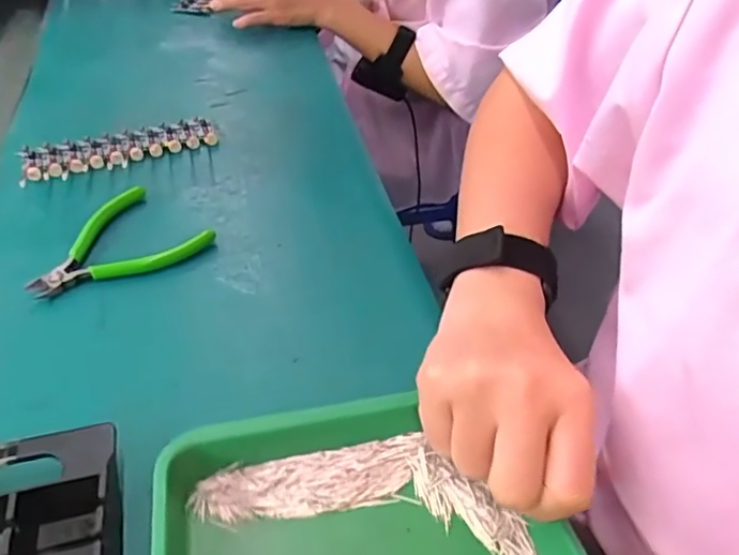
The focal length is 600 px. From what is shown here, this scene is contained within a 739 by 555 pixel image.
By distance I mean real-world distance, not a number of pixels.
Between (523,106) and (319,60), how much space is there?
0.35 meters

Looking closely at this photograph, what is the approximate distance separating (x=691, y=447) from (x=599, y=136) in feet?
0.46

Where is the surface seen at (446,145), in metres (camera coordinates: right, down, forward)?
(0.110, -0.190, 0.867)

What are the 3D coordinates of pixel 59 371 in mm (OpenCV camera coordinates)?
(-177, 54, 345)

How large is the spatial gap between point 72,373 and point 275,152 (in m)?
0.25

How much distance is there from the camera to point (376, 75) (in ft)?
2.39

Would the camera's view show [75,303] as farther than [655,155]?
Yes

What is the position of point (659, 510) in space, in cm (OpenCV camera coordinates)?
(12.1, 9.7, 25.2)

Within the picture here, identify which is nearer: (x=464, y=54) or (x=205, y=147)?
(x=205, y=147)

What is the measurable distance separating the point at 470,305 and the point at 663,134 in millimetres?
115

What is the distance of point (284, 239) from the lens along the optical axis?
17.14 inches

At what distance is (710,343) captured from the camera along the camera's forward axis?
0.718ft

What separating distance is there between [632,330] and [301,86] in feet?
1.47

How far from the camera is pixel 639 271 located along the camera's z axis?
259 millimetres

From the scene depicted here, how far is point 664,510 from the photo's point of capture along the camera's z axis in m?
0.25

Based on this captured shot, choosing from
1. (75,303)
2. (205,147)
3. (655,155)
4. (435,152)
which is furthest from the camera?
(435,152)

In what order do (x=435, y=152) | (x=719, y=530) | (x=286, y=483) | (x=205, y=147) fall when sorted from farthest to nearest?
(x=435, y=152) → (x=205, y=147) → (x=286, y=483) → (x=719, y=530)

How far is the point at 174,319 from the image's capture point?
0.38 m

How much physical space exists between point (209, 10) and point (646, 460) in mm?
687

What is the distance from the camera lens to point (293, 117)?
562 millimetres

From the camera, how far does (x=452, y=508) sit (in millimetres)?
273

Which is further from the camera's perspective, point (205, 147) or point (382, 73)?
point (382, 73)

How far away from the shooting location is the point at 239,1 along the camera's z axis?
689mm
